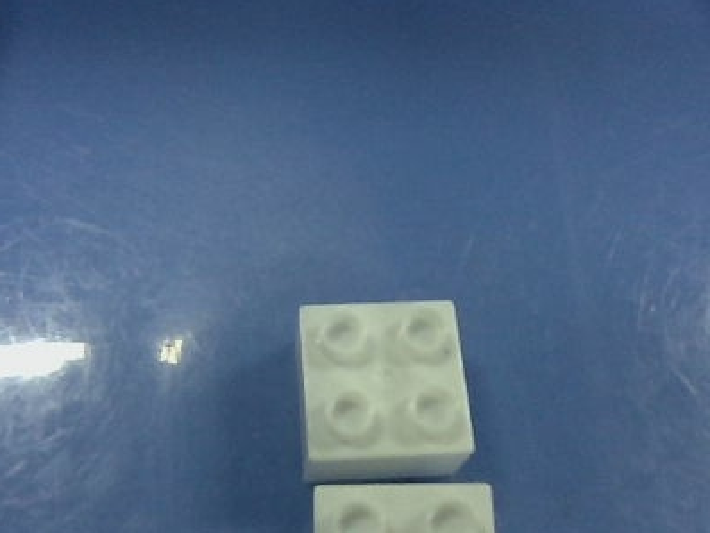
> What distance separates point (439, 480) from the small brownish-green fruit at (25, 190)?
I don't see the small brownish-green fruit anywhere in the frame.
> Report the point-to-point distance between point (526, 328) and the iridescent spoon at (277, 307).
I can't find the iridescent spoon in this picture.
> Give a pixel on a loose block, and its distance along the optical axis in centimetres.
(385, 387), 16.0cm
